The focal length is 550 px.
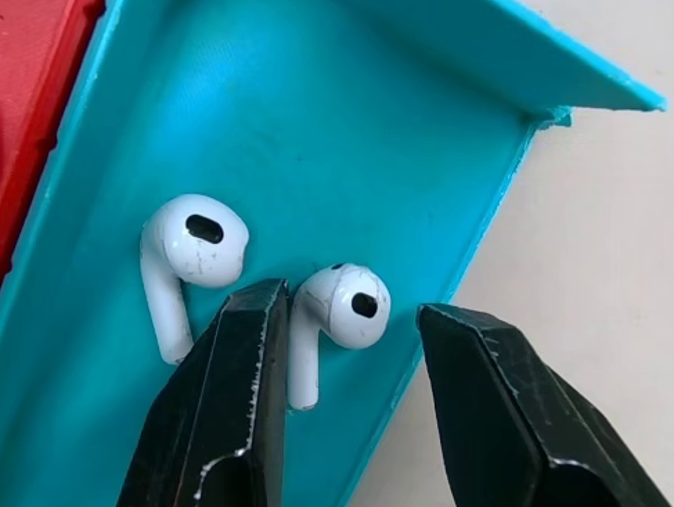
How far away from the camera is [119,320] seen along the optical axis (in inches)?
3.71

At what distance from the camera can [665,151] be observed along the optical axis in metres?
0.12

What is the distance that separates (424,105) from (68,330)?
74 millimetres

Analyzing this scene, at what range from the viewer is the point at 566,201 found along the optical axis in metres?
0.11

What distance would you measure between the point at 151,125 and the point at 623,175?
0.09 meters

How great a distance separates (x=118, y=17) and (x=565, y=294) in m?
0.10

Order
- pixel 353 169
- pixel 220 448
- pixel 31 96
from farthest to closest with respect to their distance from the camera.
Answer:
pixel 353 169 > pixel 31 96 > pixel 220 448

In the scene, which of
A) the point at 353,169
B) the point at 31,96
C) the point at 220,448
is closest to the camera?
the point at 220,448

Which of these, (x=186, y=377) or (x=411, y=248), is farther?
(x=411, y=248)

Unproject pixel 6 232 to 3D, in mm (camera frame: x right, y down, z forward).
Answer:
(-44, -3, 71)

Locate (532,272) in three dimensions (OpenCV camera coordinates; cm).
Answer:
(4.0, 0.4, 11.5)

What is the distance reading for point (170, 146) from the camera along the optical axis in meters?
0.09

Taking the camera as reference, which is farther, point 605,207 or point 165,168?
point 605,207

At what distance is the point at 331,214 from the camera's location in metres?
0.10

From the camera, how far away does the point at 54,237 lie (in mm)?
77

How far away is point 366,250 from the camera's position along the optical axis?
10.7 centimetres

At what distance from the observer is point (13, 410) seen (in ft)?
0.28

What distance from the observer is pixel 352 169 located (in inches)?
4.01

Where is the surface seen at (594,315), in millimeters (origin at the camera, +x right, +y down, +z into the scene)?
(56, 14, 121)

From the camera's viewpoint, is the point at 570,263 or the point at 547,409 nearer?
the point at 547,409

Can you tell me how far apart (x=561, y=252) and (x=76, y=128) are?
94mm

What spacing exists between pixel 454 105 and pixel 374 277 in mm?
36

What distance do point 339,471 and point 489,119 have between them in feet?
0.25
